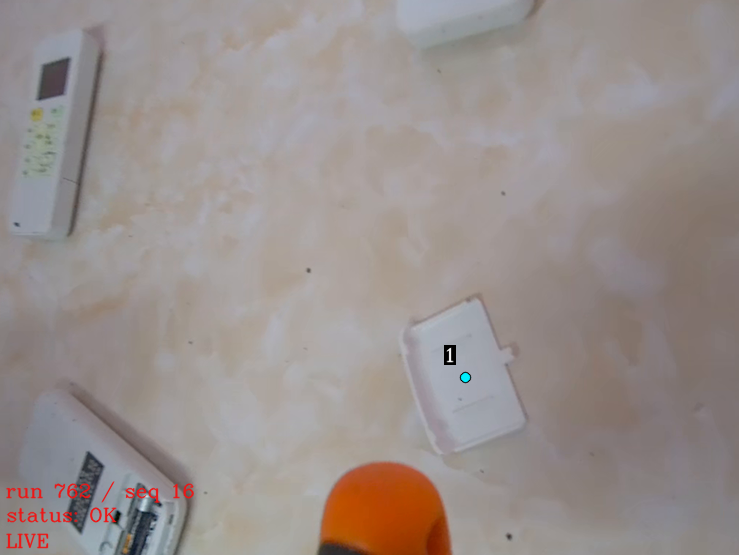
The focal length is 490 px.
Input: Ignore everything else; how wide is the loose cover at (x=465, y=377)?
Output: approx. 0.042 meters
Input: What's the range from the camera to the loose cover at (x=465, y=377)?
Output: approx. 0.187 meters
